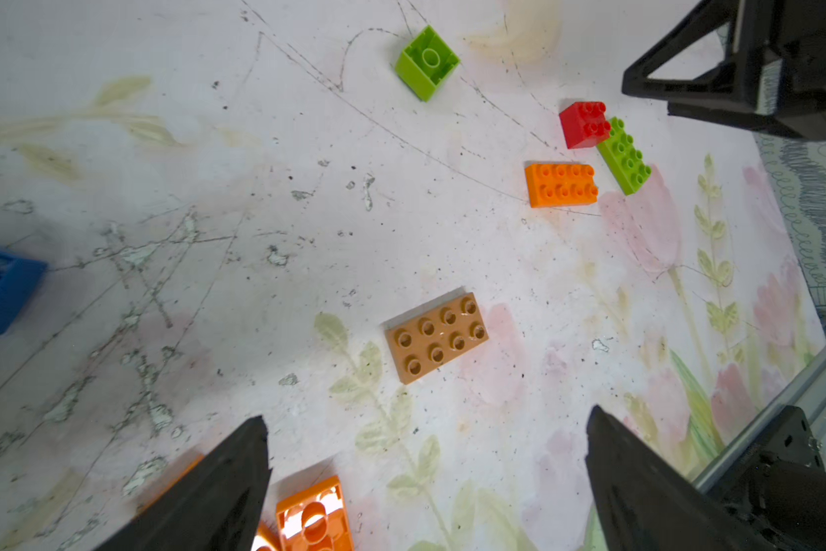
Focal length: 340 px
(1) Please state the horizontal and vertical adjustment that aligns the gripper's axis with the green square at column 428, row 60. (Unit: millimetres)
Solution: 1 to the left, then 91 up
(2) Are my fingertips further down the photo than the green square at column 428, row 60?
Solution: yes
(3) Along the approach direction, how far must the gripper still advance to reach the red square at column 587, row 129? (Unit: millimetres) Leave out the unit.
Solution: 228
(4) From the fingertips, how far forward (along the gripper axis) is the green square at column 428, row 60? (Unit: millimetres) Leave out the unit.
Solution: 204
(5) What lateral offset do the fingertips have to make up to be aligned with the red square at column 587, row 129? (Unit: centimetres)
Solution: 13.1 to the right
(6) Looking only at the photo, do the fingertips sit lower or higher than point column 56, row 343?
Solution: lower
